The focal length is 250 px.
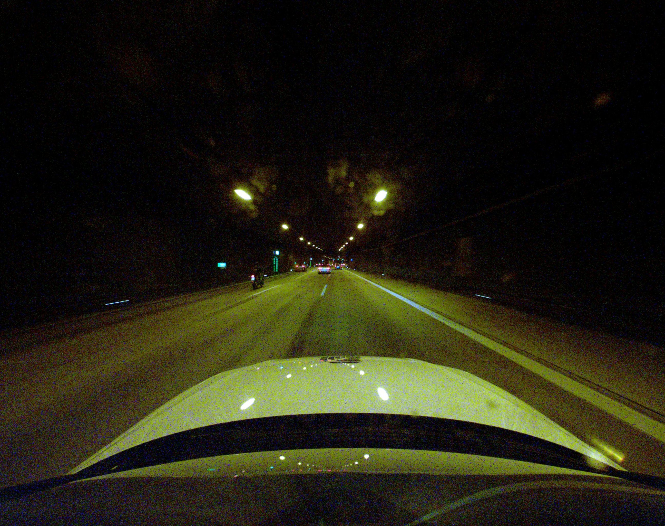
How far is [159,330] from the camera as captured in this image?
6.00m

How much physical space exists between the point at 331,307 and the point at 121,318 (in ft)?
21.0

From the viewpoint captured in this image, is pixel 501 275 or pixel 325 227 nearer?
pixel 501 275

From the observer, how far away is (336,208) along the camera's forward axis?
18.5m

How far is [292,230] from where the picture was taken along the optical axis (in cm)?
2652

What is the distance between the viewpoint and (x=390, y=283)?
19.3 m

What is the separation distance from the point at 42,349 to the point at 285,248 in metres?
43.1

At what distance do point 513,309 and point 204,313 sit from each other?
9.88 metres

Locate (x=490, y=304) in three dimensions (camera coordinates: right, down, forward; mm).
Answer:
(5539, 1526, 9016)

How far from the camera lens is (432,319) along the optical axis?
6790 mm

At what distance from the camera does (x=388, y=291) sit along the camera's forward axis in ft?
45.5

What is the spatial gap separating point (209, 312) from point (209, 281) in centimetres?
1169

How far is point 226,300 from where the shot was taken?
1089 cm

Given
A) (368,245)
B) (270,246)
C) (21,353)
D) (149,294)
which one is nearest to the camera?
(21,353)

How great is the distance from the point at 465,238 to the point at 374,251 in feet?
94.7

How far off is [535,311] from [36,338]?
493 inches

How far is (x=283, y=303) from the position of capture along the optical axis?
991 cm

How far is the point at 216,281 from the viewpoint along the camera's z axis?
64.3ft

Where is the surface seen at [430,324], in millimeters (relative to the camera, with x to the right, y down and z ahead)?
(2318, 1537, 6190)

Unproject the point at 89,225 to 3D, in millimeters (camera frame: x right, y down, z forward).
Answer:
(-9394, -1345, 9424)

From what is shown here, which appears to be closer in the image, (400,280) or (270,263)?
(400,280)

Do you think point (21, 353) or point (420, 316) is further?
point (420, 316)

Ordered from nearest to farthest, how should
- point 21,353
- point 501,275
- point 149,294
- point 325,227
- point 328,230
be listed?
point 21,353, point 501,275, point 149,294, point 325,227, point 328,230
